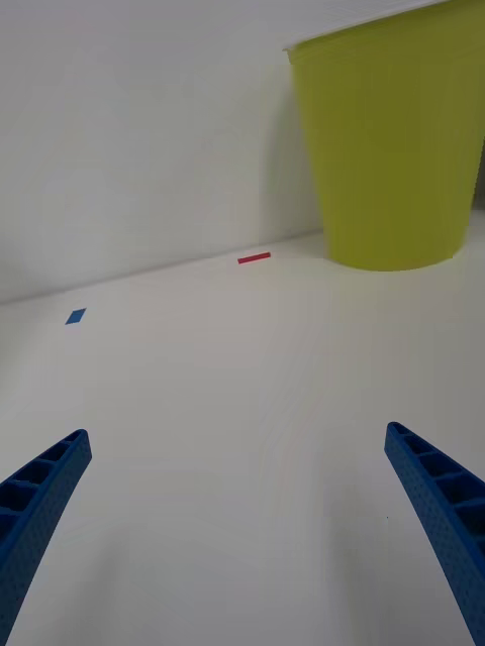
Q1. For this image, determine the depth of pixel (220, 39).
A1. 17.9 inches

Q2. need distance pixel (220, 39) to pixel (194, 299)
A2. 11.9 inches

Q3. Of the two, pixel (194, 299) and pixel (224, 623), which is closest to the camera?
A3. Pixel (224, 623)

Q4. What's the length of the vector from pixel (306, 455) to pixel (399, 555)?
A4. 3.0 inches

